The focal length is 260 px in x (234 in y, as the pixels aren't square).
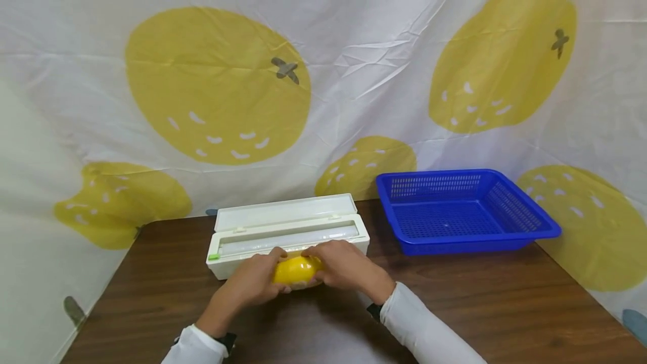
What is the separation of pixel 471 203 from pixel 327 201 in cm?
42.6

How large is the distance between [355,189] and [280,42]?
446mm

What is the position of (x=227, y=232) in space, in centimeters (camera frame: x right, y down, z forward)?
(-22.7, 12.2, 58.3)

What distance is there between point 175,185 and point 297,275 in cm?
37.8

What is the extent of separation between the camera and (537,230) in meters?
0.577

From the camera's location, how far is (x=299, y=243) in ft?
1.843

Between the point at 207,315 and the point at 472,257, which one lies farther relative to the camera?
the point at 472,257

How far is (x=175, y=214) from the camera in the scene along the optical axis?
718 millimetres

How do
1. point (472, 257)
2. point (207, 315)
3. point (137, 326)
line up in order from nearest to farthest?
point (207, 315), point (137, 326), point (472, 257)

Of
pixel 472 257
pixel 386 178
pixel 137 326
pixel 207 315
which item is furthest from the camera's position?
pixel 386 178

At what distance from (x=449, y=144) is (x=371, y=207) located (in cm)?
28.7

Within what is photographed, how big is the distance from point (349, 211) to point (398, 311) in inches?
11.26

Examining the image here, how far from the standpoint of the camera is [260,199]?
71.2cm

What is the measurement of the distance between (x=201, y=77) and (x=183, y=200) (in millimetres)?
368

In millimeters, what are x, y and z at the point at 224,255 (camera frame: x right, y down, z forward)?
(-215, 166, 541)

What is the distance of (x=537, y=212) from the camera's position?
0.592m

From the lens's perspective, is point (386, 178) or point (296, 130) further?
point (386, 178)

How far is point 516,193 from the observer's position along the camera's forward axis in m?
0.652

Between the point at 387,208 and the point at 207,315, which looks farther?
the point at 387,208

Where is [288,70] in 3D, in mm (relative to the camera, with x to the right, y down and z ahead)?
(-71, -227, 473)

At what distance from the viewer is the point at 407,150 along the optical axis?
0.690m

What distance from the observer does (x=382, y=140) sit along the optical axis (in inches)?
25.77

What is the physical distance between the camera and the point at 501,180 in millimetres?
693
